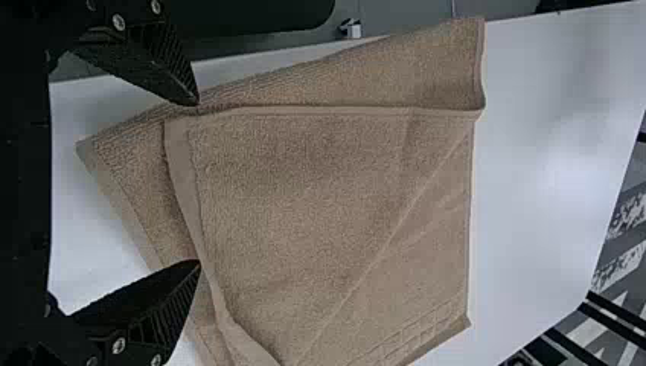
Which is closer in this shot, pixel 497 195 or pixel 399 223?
pixel 399 223

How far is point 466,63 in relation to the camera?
0.319 m

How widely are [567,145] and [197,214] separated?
496mm

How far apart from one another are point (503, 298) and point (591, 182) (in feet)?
0.793

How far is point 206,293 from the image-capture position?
0.274 metres

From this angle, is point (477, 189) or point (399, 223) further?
point (477, 189)

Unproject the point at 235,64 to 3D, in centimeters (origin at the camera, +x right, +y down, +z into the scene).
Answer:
(-6.6, -8.3, 23.5)

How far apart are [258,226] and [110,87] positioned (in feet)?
0.468

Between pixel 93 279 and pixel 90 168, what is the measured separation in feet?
0.282

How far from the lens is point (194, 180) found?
0.775 feet

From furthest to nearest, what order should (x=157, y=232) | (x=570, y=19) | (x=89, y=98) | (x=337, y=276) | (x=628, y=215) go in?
(x=628, y=215) → (x=570, y=19) → (x=337, y=276) → (x=157, y=232) → (x=89, y=98)

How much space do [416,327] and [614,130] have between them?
44.0cm

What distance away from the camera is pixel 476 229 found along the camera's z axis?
16.89 inches

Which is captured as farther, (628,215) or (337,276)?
(628,215)

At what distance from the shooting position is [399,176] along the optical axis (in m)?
0.329

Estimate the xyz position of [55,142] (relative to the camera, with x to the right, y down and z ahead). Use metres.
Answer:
(-0.165, -0.024, 0.198)

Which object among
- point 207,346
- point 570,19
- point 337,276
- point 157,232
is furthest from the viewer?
point 570,19

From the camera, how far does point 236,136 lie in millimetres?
241

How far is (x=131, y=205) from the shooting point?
0.225 m

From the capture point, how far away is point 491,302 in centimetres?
52.0

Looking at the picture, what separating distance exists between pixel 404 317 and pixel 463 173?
19.8 centimetres

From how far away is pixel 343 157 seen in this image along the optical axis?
0.957ft

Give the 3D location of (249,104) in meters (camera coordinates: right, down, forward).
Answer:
(-0.057, -0.056, 0.240)
